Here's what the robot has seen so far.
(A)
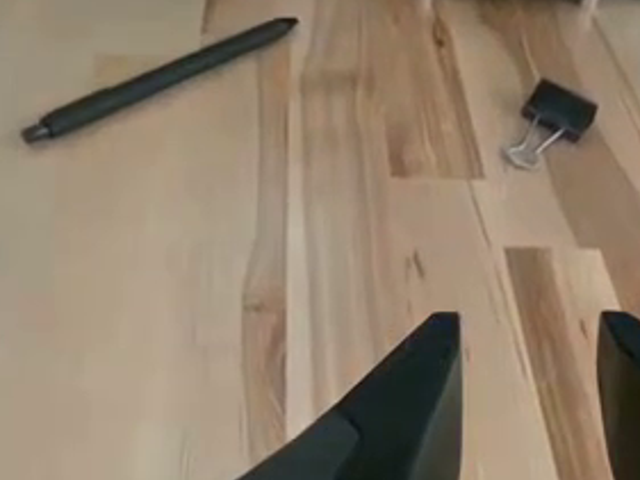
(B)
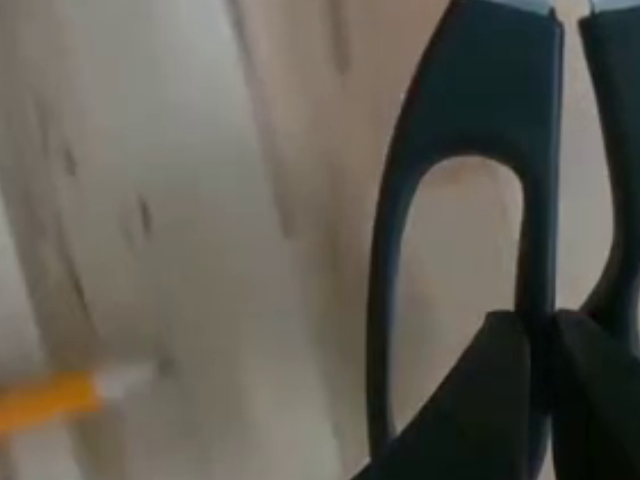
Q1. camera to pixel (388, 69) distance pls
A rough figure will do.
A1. That's 5 inches.

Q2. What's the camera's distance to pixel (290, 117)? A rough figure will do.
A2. Approximately 5 inches.

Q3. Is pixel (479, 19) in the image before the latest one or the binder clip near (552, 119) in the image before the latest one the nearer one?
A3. Going with the binder clip near (552, 119) in the image before the latest one.

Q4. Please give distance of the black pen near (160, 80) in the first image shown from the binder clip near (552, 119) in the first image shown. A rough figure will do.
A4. Roughly 7 inches.

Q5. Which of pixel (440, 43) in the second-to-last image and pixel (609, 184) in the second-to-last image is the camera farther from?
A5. Pixel (440, 43) in the second-to-last image is deeper.

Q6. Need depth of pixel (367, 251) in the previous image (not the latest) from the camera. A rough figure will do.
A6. 12 inches or so.

